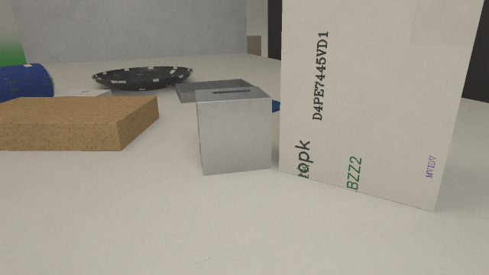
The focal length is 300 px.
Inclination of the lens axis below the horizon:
21 degrees
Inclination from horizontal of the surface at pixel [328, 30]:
90 degrees
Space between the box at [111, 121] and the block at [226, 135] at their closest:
9.1cm
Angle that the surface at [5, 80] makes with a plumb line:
29 degrees
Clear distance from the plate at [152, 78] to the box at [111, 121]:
15.2cm
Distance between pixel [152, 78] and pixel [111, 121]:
48.0cm
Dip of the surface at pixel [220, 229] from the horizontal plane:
0 degrees
